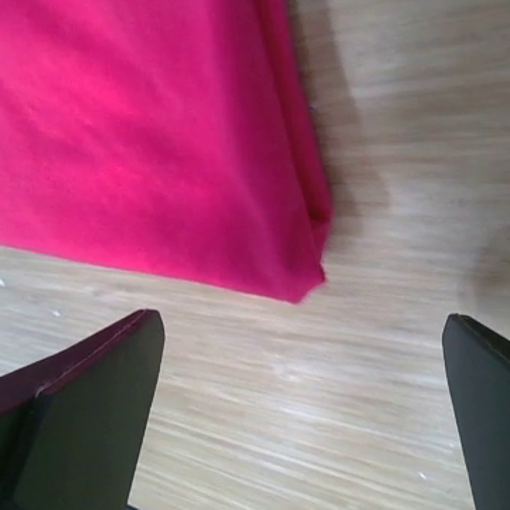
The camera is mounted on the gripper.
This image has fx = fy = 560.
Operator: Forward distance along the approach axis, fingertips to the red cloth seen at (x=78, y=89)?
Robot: 6.6 cm or so.
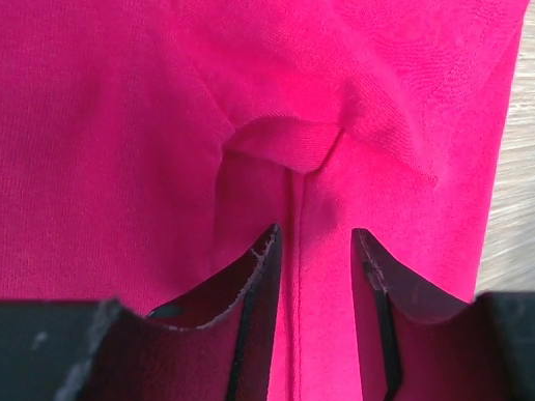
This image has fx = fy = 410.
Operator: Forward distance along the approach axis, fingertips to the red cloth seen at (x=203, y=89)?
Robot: 2.1 cm or so.
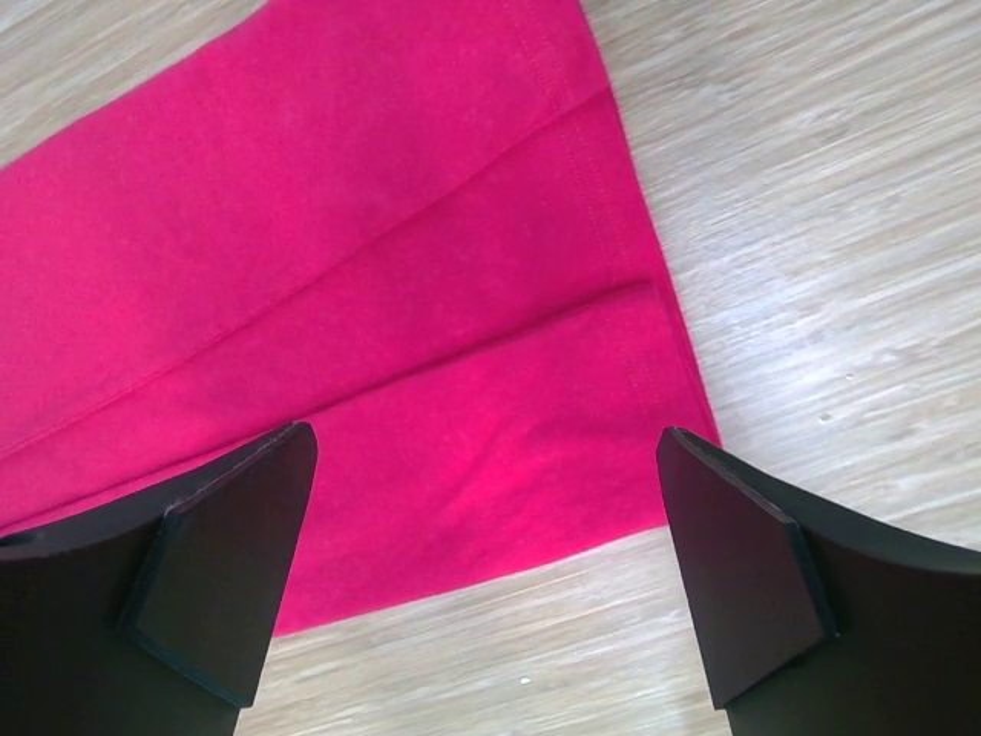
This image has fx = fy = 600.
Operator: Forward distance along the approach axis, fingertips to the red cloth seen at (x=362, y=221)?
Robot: 12.3 cm or so.
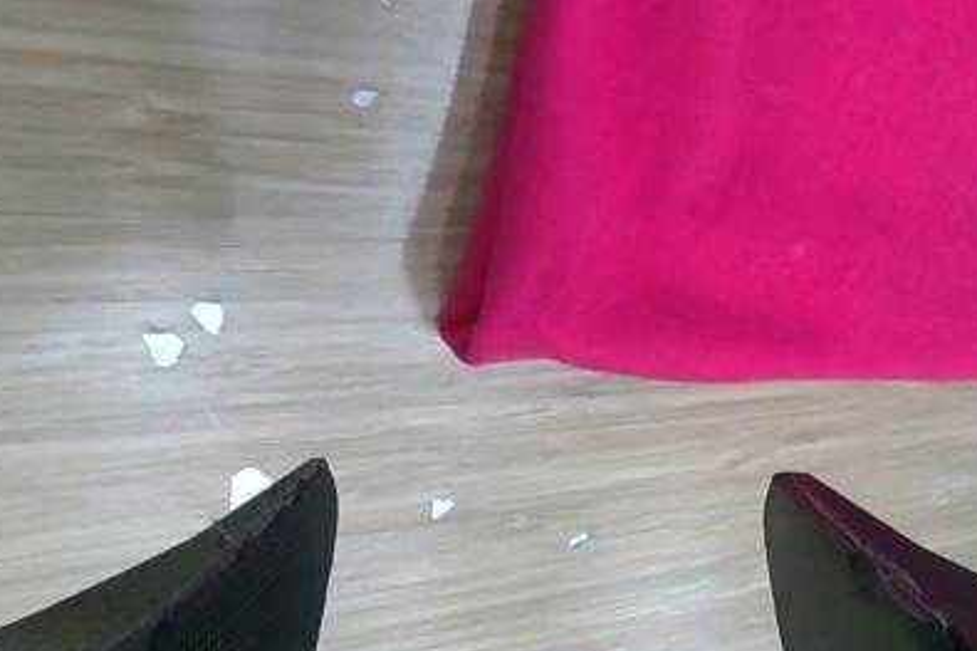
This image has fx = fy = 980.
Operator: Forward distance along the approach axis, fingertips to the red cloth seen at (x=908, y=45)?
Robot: 11.6 cm or so.
